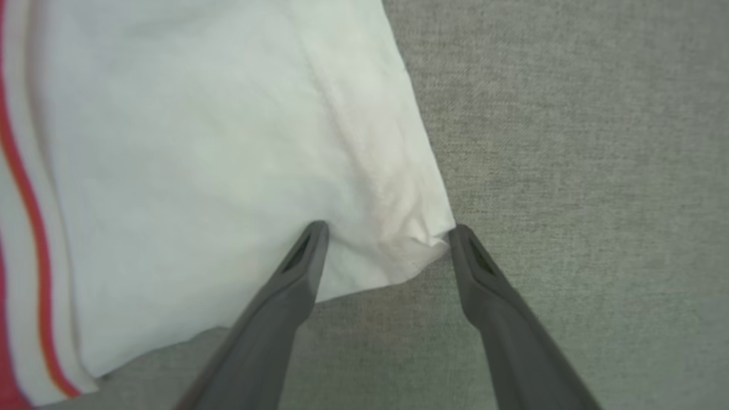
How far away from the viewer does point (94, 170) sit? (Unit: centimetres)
around 9.0 cm
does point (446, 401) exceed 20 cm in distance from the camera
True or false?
false
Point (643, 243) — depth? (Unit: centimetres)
around 10.4 cm
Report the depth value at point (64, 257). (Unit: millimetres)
around 93 mm
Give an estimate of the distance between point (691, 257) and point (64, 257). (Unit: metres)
around 0.215 m
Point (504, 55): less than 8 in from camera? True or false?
true
